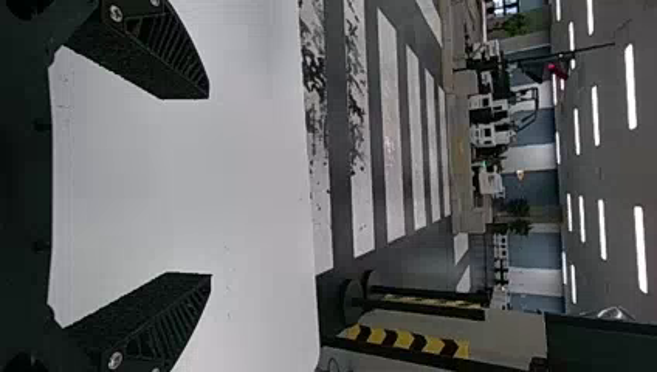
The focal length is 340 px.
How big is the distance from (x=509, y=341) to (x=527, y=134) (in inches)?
507.99

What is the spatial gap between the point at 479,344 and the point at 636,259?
477.9cm

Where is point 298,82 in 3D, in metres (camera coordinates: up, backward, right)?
(0.185, -0.611, -0.064)

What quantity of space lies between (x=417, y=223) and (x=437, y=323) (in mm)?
1874

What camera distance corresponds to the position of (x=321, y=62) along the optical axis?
87.17 inches

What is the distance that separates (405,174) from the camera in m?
3.751

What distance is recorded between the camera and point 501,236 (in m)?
12.939

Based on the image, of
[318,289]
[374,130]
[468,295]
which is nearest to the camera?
[318,289]

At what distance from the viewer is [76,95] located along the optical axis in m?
0.300

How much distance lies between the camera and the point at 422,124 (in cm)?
452.9

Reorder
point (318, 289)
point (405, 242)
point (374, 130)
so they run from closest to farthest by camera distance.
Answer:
point (318, 289)
point (374, 130)
point (405, 242)

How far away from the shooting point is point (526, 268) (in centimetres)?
1250.5

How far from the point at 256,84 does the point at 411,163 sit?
142.52 inches

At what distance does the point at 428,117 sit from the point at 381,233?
100.14 inches

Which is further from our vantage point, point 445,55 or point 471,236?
point 471,236

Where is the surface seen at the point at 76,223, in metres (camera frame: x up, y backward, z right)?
(-0.035, -0.296, -0.228)

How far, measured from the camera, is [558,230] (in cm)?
1211.7

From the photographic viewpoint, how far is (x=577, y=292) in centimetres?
967.0

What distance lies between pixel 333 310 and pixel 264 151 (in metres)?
1.918

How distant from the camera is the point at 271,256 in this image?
1.720 feet

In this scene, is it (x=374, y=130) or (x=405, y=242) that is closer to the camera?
(x=374, y=130)

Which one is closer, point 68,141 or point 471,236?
point 68,141

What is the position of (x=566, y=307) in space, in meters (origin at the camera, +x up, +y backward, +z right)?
(-4.229, -11.442, 7.979)
